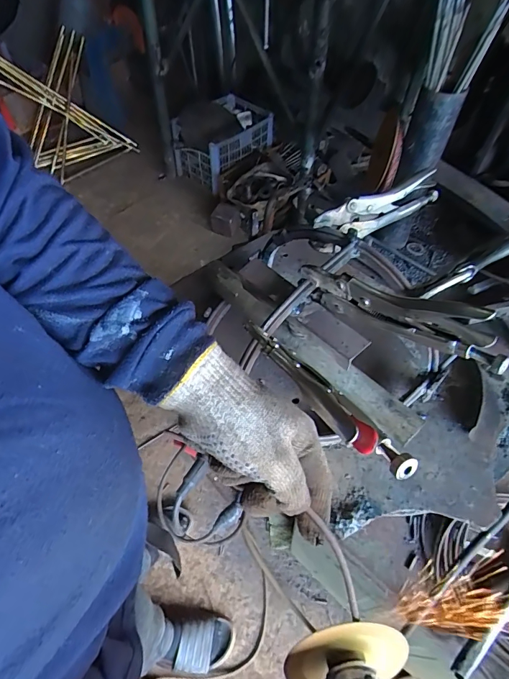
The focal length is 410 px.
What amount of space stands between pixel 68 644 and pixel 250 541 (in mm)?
883

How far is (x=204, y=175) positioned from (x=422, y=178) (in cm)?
170.9

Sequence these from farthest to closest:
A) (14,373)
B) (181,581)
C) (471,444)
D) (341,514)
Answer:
(181,581)
(471,444)
(341,514)
(14,373)

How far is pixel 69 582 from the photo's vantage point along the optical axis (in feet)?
0.78

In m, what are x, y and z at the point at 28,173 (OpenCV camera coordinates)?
(-0.149, -0.109, 0.266)

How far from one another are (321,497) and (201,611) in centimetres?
92.6

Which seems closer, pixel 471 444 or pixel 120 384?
pixel 120 384

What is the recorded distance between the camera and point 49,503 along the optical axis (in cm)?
20.8

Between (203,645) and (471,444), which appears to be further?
(203,645)

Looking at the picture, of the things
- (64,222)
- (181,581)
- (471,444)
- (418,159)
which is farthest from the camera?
(181,581)

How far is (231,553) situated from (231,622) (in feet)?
0.50

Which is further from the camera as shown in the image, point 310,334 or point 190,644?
point 190,644

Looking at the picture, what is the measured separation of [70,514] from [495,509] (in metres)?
0.35

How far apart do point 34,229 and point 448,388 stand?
42.2 cm

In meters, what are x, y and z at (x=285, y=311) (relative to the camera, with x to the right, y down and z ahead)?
(0.028, -0.025, 0.369)

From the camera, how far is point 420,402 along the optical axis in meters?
0.43

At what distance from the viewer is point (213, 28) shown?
89.00 inches

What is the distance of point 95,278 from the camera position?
275 mm

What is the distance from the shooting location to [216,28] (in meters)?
2.25

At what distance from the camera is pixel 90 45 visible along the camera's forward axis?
2.07 metres

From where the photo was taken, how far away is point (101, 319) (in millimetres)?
270

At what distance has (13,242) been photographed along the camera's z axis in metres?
0.26

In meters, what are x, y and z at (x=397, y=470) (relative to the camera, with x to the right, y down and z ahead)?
(0.084, 0.076, 0.237)
